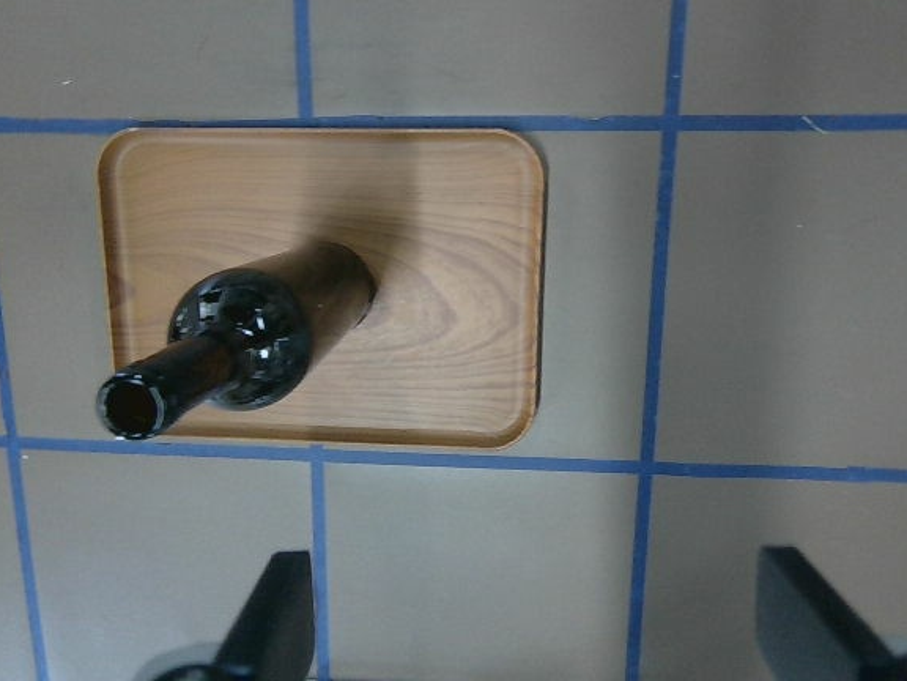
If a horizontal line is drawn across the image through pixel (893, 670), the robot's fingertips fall above it.
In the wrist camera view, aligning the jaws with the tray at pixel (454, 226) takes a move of 28 mm left and 73 mm up.
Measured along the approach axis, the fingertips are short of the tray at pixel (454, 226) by 351 mm.
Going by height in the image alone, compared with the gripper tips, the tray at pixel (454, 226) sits higher.
